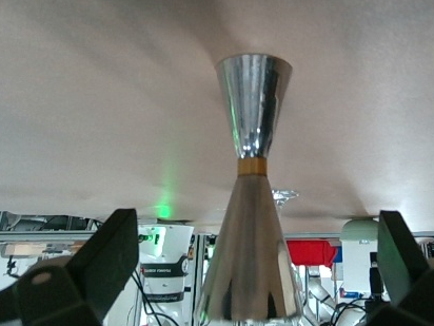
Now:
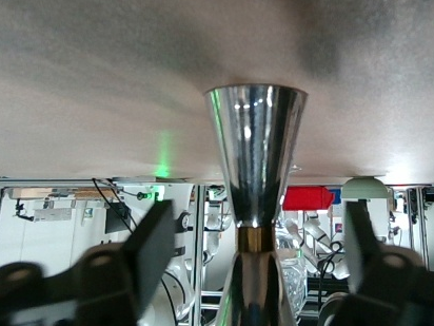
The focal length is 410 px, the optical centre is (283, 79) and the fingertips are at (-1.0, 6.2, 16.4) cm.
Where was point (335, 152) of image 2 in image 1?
[328, 163]
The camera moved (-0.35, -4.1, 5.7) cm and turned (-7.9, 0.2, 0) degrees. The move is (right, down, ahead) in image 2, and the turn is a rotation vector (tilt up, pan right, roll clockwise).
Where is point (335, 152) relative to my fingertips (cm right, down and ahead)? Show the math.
Same point in image 1: (328, 163)
Lens distortion: small
With the camera's turn undone = (328, 163) rotated by (7.9, -0.2, 0) degrees = (326, 105)
Disparity in y = 105 - 152 = -47 px
Pixels from centre = 105 - 79 = 26 px
Depth = (focal length * move down - pixels from centre * move ahead) / disparity = (410 * (-4.1) - 26 * 5.7) / (-47) = (-1681 - 148.2) / (-47) = -1829.2 / (-47) = 38.9 cm
Right of the camera = (x - centre x) * depth / focal length = (335 - 283) * 38.9 / 410 = 4.9 cm
Down from the camera = (y - centre y) * depth / focal length = (152 - 79) * 38.9 / 410 = 6.9 cm
From the fingertips = (right, down, depth) - fingertips = (4.9, 6.9, 38.9) - (-1.0, 6.2, 16.4) = (5.9, 0.7, 22.5) cm
Between the fingers? no
